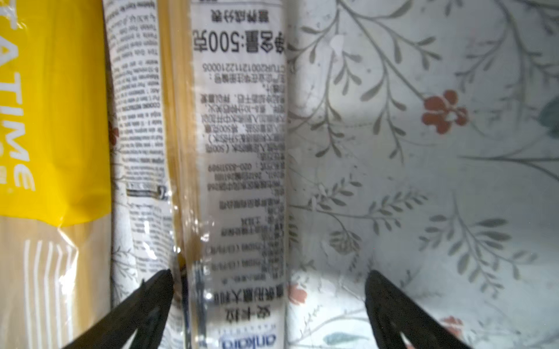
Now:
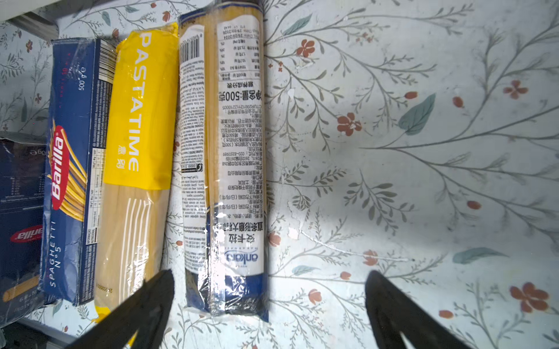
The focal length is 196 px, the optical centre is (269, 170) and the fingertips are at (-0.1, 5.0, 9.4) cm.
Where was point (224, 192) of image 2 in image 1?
[214, 240]
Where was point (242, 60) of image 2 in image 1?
out of view
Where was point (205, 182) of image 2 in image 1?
[176, 222]
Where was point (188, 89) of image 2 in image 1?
[121, 20]
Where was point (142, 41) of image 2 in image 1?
out of view
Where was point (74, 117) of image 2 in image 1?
out of view
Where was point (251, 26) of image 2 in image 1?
out of view
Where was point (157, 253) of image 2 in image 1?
[101, 317]
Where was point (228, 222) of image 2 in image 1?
[222, 290]
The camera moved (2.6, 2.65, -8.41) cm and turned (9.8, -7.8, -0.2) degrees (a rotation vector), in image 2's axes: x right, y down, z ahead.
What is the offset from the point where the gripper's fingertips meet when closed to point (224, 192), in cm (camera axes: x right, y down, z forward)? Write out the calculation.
Same point in image 1: (214, 240)
Lens distortion: small
With the camera's turn undone = (214, 240) rotated by (-9.8, 7.8, 0.2) degrees = (238, 278)
Disparity in y = 278 - 192 = 86 px
Pixels from centre = 278 - 170 = 108 px
Depth = (focal length * move down - pixels from centre * move ahead) / disparity = (196 * 2.65 - 108 * (-8.41)) / 86 = (519.4 - (-908.28)) / 86 = 1427.68 / 86 = 16.6 cm
Right of the camera: about -3.8 cm
Down from the camera: about 1.7 cm
From the fingertips = (right, down, depth) - fingertips = (-3.8, 1.7, 16.6) - (-0.1, 5.0, 9.4) = (-3.7, -3.3, 7.2) cm
Between the fingers? no
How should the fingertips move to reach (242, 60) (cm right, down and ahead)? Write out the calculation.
Same point in image 1: out of view, so can't triangulate
Depth: about 17.4 cm
Right of the camera: about -2.4 cm
Down from the camera: about -9.2 cm
From the fingertips = (right, down, depth) - fingertips = (-2.4, -9.2, 17.4) - (-0.1, 5.0, 9.4) = (-2.3, -14.2, 8.0) cm
Between the fingers? no
